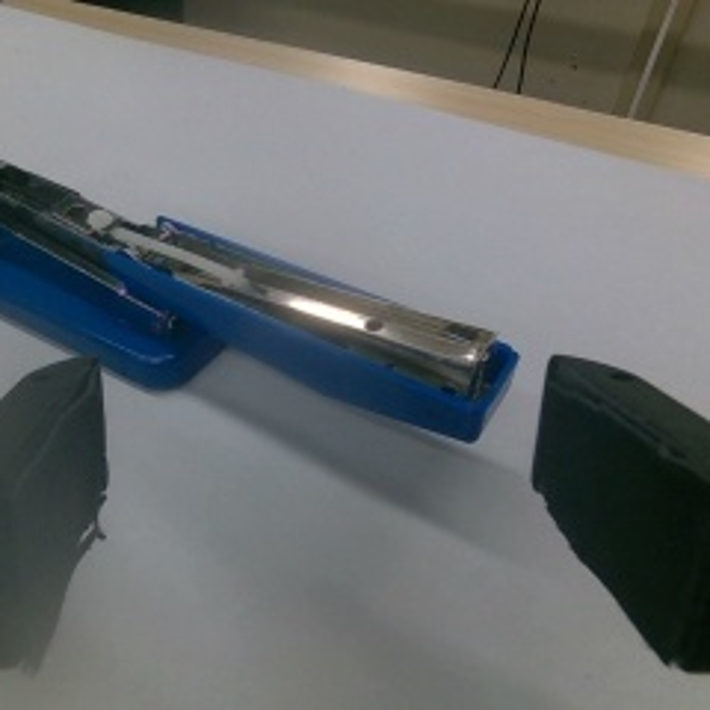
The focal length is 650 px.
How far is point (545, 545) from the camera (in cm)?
15.0
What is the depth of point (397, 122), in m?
0.319
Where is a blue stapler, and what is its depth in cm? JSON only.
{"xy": [146, 294], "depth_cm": 18.6}
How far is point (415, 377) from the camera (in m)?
0.144
